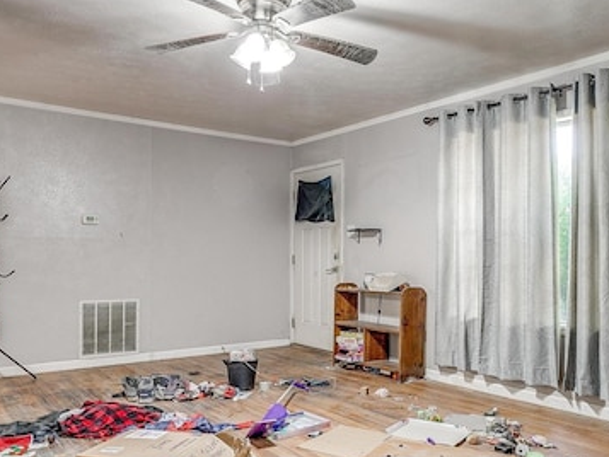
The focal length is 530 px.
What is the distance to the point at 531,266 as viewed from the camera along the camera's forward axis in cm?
382

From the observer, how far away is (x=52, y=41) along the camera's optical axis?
3881 mm

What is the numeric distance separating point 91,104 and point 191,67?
1.67m

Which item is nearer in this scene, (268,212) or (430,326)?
(430,326)

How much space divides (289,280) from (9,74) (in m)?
3.59

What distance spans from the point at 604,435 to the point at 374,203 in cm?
319

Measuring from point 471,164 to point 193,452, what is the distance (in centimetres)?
326

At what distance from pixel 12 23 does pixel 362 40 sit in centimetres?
217

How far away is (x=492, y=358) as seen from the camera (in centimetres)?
408

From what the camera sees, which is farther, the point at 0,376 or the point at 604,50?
the point at 0,376

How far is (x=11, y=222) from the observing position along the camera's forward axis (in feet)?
17.4

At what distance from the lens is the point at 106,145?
5.78 m

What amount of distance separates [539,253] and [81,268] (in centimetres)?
439

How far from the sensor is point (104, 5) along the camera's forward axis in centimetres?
328

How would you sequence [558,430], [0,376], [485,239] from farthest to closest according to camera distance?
[0,376] → [485,239] → [558,430]

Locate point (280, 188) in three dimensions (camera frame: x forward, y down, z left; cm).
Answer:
(681, -49, 27)

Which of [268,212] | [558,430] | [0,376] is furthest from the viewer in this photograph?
[268,212]

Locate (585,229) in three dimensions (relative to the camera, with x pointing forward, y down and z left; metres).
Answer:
(3.44, 0.00, -1.96)

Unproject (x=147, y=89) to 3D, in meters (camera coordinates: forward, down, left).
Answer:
(4.87, -1.18, 1.32)

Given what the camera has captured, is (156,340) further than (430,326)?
Yes

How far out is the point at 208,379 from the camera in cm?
491

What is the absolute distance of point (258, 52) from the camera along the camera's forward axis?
3.06 metres

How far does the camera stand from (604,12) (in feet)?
9.87
